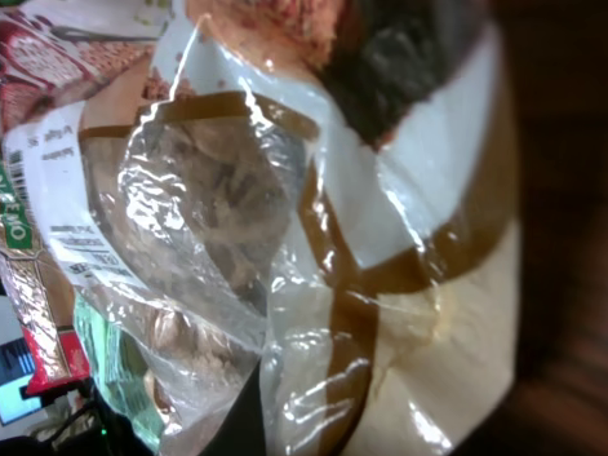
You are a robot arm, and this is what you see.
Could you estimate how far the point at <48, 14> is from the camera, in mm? 180
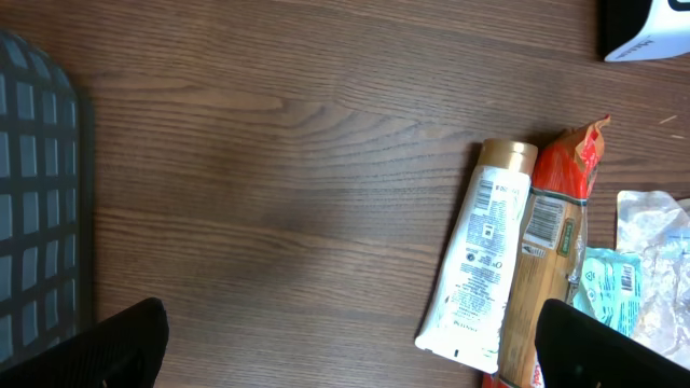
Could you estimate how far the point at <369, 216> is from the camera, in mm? 341
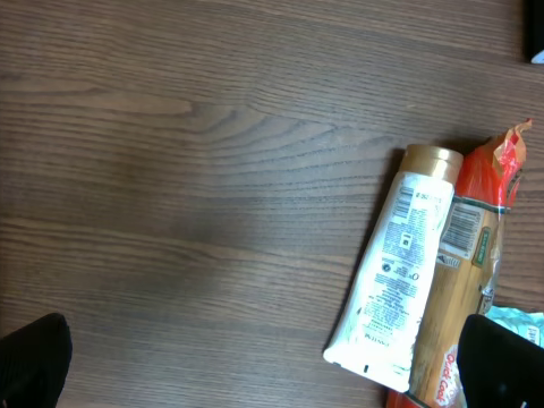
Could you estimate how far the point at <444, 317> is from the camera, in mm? 312
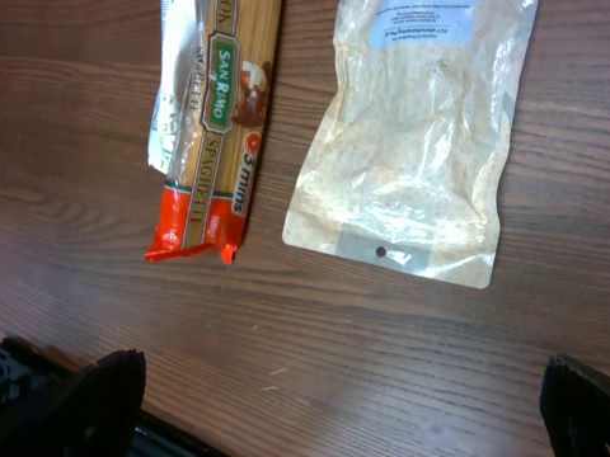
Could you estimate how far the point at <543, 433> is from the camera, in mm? 283
